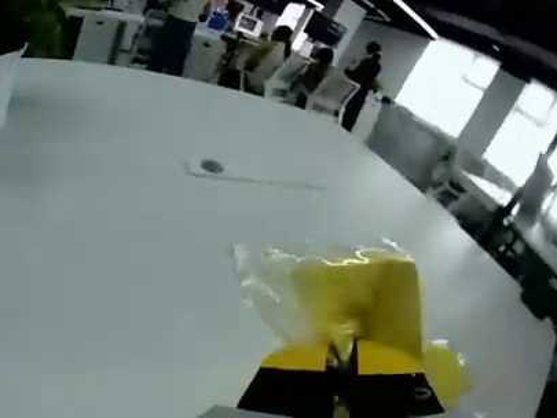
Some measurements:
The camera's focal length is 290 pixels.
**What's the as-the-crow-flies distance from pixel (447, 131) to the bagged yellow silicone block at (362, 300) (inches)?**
194.0 in.

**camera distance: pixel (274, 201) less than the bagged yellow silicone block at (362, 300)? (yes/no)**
No.

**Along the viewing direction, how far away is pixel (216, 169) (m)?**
0.458 m.

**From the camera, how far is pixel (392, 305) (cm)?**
10.5 cm.

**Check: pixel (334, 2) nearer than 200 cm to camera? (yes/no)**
No.

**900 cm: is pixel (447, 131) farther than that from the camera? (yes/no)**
No.

